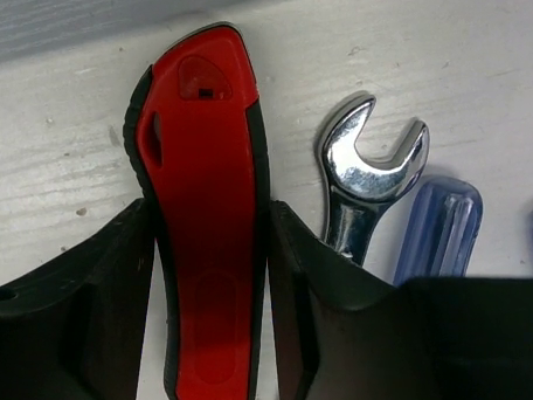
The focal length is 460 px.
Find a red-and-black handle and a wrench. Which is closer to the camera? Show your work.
Red-and-black handle: pixel (194, 136), depth ≈ 12.7 cm
Wrench: pixel (362, 186), depth ≈ 15.0 cm
Depths: 12.7 < 15.0
Closer: red-and-black handle
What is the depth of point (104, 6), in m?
0.135
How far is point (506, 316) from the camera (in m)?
0.033
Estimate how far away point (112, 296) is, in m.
0.092
